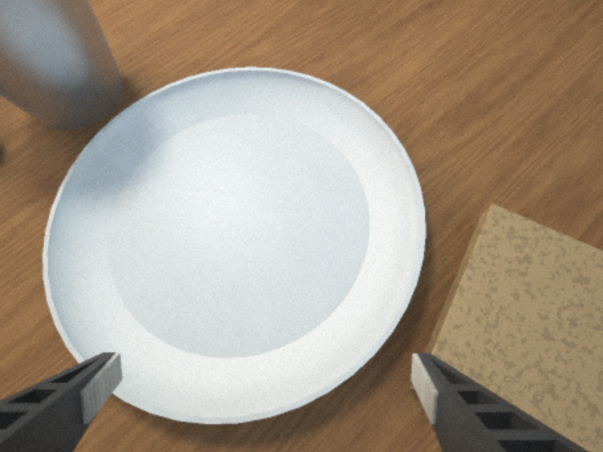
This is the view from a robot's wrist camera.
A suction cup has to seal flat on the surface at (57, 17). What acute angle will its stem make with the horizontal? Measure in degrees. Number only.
4
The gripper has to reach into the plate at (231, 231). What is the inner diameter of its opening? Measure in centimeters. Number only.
16.0
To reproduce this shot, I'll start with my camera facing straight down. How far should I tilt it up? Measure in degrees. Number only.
23
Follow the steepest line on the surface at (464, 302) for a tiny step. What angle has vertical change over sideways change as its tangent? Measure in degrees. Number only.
0
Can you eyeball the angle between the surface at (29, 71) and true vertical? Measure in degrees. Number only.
6
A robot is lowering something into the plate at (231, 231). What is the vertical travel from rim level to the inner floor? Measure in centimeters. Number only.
1.0
